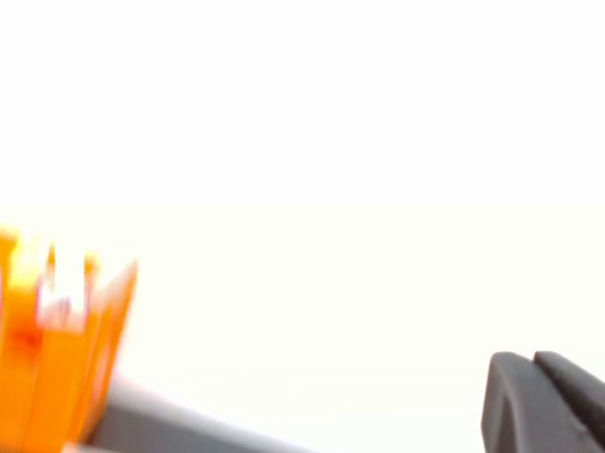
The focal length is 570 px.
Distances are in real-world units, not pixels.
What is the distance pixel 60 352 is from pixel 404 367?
0.35 m

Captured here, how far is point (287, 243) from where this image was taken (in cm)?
61.1

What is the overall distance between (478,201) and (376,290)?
0.473ft

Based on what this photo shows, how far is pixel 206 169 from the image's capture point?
1.987 feet

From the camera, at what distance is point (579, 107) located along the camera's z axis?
0.60m

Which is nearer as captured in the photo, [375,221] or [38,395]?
[38,395]

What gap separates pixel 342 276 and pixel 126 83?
0.30 metres

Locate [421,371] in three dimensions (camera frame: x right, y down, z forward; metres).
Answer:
(0.131, 0.145, 0.627)

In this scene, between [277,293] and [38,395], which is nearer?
[38,395]

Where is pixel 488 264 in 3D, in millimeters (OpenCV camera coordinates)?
(202, 28, 620)

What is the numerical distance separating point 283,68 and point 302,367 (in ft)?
1.05

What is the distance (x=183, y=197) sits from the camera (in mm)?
612

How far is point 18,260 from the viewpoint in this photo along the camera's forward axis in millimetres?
469

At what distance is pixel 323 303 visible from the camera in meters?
0.62

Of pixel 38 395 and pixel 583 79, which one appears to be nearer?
pixel 38 395

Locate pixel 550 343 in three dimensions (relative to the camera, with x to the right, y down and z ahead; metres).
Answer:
(0.273, 0.114, 0.631)

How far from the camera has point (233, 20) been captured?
58.8 centimetres

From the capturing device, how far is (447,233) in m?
0.62

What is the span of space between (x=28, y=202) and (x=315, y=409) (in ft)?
1.23

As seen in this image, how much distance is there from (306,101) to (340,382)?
0.30 meters

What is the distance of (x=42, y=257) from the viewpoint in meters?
0.48
